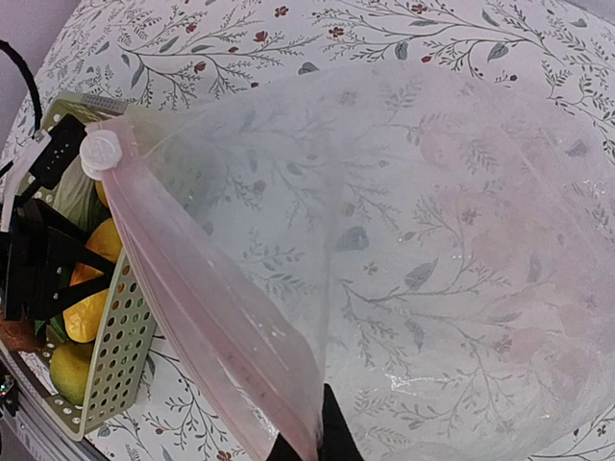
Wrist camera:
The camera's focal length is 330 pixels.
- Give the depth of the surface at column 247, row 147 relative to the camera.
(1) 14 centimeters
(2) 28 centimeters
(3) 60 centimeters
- 2
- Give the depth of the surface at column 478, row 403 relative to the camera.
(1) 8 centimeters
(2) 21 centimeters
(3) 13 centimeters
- 2
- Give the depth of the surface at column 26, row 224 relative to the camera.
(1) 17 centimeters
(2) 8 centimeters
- 1
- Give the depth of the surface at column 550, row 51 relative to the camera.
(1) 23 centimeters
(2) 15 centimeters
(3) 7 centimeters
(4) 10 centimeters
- 1
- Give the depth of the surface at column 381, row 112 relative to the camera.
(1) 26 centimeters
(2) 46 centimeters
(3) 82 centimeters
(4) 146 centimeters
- 1
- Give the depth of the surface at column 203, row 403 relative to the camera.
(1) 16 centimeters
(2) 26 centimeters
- 2
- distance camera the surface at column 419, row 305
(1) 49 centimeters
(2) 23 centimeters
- 2
